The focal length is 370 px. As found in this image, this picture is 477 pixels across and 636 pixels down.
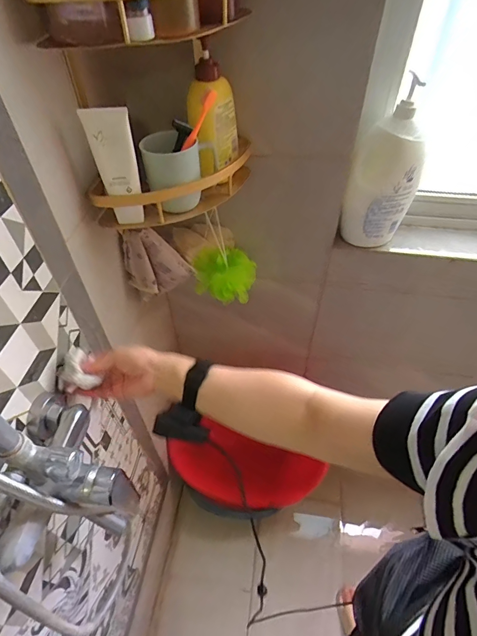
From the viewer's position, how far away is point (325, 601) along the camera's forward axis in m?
1.150

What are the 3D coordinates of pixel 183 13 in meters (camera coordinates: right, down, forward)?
(-0.064, -0.350, 0.429)

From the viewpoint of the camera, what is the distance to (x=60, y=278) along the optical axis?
0.506 metres

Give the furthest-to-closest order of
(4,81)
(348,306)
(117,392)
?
(348,306) > (117,392) > (4,81)

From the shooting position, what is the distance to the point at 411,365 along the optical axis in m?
1.116

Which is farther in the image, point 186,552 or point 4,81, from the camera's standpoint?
point 186,552

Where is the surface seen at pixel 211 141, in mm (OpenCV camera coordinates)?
(-41, -263, 558)

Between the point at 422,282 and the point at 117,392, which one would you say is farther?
the point at 422,282

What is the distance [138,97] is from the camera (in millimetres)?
622

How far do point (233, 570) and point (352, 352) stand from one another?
0.808 m

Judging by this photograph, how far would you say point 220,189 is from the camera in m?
0.639

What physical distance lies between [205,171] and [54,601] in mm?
699

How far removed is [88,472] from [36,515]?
63mm

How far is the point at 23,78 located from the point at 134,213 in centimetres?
20.4

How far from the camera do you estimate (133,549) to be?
3.073 feet

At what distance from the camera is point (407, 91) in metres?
0.627

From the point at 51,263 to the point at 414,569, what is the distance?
605mm

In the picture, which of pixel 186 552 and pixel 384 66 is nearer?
pixel 384 66

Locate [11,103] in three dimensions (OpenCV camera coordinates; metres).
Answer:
(-0.238, -0.226, 0.392)

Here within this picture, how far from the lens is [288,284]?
2.932 feet

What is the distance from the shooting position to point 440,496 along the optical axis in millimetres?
244

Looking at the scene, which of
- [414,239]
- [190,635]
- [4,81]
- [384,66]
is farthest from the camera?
[190,635]

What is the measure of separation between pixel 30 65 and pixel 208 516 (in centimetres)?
129.7
